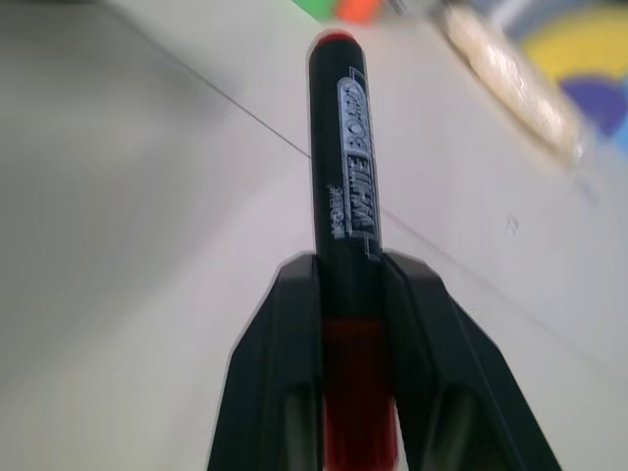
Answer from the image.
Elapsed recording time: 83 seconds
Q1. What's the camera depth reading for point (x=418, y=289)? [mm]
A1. 72 mm

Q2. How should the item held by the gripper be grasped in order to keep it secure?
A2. Firmly but gently, around its barrel

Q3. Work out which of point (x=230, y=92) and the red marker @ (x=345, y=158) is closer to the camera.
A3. the red marker @ (x=345, y=158)

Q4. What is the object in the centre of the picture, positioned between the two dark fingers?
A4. It is a black and red whiteboard marker.

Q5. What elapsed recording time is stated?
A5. 83 seconds

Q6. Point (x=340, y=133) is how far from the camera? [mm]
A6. 97 mm

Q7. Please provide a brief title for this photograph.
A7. Whiteboard marker held between gripper fingers

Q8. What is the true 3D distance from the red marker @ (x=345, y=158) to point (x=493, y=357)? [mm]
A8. 54 mm

